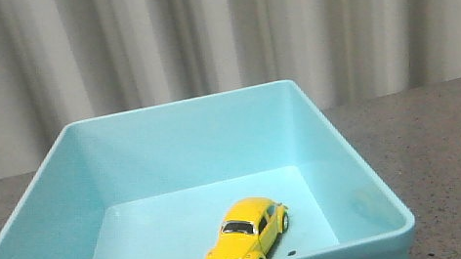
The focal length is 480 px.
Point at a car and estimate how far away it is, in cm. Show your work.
Position in the image: (256, 221)
Endpoints: (220, 227), (268, 251)
Apparent size = √((268 − 220)² + (251 − 227)²) = 54 px
Physical size ≈ 4.4 cm
Distance = focal length × physical size / apparent size = 480 × 4.4 / 54 = 39.1 cm
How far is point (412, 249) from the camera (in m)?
0.399
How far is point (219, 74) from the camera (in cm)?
68.7
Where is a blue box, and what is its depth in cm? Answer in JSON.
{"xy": [75, 251], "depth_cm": 40.8}
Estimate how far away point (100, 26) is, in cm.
64.6
